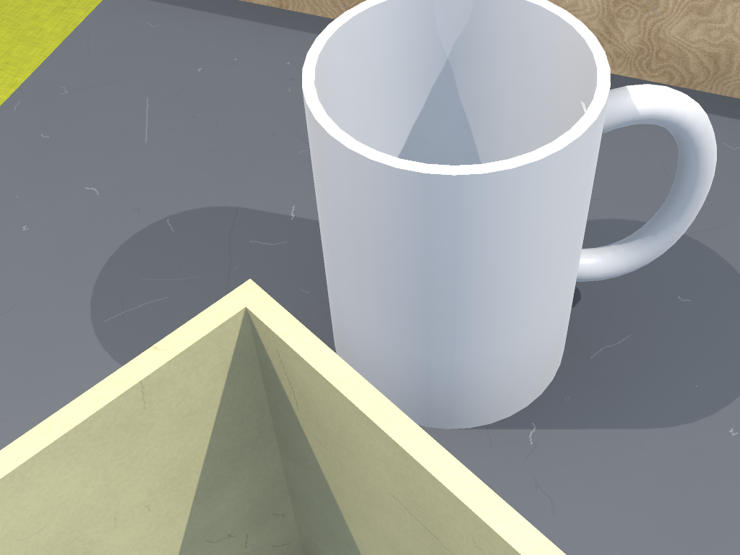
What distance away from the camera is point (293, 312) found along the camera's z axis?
0.319 meters

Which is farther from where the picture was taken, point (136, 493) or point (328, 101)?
point (328, 101)

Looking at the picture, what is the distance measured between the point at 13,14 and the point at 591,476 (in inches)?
82.45

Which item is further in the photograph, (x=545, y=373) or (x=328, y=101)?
(x=545, y=373)

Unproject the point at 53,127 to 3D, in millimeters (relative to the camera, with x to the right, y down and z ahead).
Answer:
(-125, -59, 386)

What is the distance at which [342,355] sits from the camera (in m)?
0.294

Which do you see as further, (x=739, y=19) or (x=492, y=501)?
(x=739, y=19)

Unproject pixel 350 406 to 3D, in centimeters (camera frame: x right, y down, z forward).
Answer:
(-0.3, 2.0, 15.4)

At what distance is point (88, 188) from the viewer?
0.362 metres

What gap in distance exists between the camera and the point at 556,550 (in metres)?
0.135

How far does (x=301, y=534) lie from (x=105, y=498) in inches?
2.82

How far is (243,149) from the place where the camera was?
37.2 cm

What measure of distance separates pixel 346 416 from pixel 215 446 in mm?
38

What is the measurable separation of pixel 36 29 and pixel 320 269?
75.93 inches

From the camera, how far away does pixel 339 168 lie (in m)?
0.225

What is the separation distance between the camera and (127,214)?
35.2 cm

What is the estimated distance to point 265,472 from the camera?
204 mm
